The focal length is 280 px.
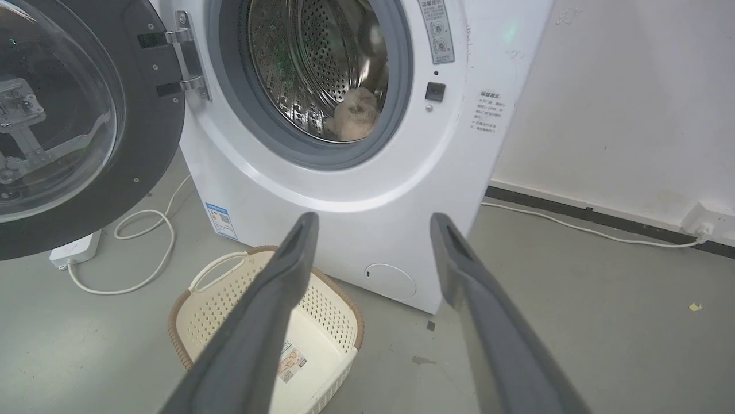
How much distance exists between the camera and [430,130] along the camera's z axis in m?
0.392

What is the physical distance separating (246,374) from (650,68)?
3.271 feet

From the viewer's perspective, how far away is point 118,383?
504 millimetres

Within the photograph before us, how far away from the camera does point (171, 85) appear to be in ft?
1.502

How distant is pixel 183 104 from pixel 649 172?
3.822 feet

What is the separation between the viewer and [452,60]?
0.333 meters

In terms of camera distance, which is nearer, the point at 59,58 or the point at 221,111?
the point at 59,58

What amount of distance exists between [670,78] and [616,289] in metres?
0.541

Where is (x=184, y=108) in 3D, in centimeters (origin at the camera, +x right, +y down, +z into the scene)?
(-32.1, -17.2, 49.0)

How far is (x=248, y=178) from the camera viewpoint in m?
0.575

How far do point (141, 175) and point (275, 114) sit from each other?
25.8cm

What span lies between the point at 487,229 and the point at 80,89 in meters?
0.935

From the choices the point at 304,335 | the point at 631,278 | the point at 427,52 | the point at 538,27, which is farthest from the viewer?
the point at 631,278

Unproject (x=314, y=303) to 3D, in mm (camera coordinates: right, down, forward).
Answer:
(-109, 207, 592)

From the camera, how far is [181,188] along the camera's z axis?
975 mm

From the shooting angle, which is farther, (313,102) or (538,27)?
(313,102)

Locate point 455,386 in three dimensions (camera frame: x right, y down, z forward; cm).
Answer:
(17.1, 34.9, 53.2)

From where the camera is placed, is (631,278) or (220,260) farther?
(631,278)

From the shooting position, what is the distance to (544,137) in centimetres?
82.1

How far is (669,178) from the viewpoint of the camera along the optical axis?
0.755 meters

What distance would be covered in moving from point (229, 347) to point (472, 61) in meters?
0.347

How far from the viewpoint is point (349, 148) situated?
475mm

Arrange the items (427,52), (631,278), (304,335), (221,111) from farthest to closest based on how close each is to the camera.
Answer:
(631,278) > (304,335) > (221,111) > (427,52)
